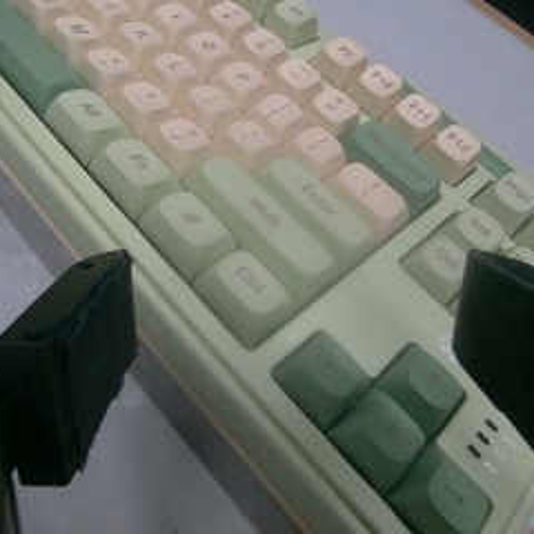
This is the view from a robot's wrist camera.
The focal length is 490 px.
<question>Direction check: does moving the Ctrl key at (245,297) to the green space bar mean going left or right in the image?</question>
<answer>left</answer>
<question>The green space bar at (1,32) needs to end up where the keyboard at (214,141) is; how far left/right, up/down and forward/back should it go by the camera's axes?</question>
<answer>right 6.7 cm, down 3.4 cm and forward 0.4 cm</answer>
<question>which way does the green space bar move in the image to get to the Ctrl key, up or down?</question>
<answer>down</answer>
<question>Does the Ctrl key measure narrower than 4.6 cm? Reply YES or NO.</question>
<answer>YES</answer>
